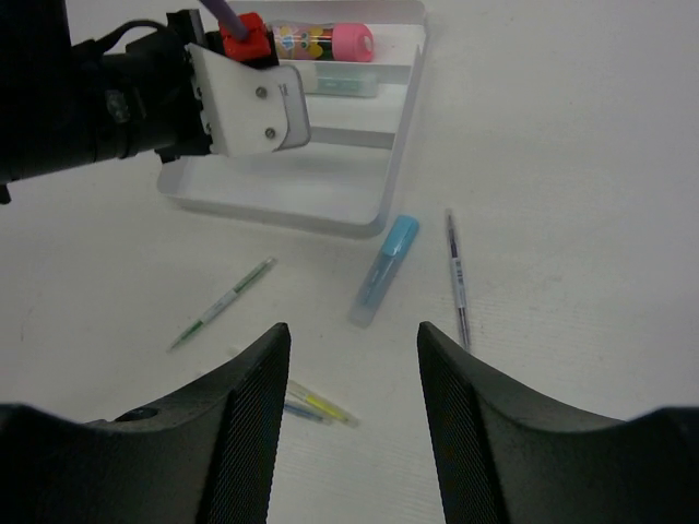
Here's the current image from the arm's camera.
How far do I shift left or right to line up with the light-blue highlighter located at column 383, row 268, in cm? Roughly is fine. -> right 3 centimetres
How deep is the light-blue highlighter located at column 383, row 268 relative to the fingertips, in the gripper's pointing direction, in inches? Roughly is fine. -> 8 inches
